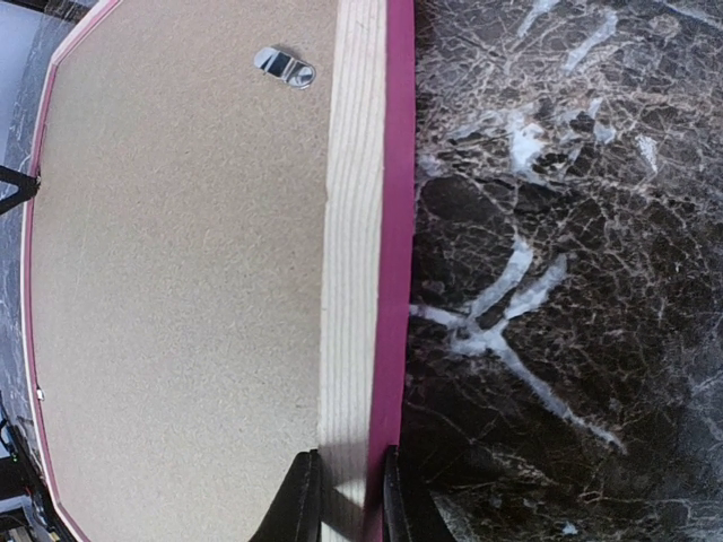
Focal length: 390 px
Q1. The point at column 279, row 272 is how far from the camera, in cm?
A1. 10.9 centimetres.

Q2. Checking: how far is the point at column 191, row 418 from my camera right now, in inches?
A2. 5.1 inches.

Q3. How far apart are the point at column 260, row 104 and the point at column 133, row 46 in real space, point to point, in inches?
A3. 4.7 inches.

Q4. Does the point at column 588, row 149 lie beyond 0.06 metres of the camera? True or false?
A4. True.

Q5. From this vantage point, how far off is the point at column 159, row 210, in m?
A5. 0.138 metres.

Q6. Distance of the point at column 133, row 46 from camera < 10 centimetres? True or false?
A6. False.

